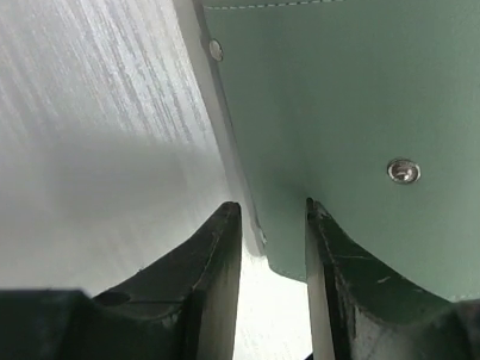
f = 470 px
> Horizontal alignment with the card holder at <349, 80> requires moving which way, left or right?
right
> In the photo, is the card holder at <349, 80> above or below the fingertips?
above
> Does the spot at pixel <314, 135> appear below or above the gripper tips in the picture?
above
